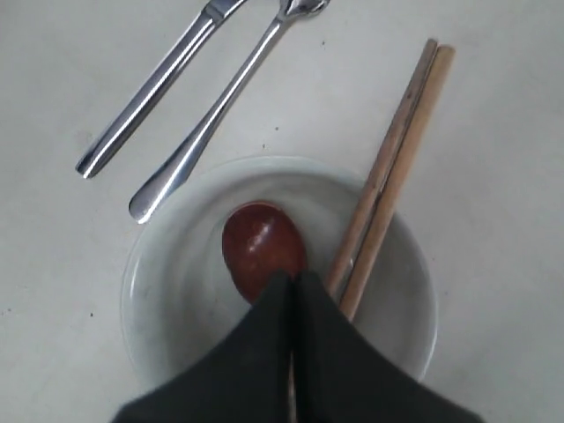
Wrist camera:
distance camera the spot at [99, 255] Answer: about 23.6cm
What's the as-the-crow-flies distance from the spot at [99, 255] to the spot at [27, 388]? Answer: about 8.3cm
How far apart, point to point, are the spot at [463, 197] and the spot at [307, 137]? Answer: about 8.7cm
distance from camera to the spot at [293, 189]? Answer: about 20.9cm
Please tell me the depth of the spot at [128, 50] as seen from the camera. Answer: about 23.3cm
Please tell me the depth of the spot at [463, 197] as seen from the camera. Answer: about 22.7cm
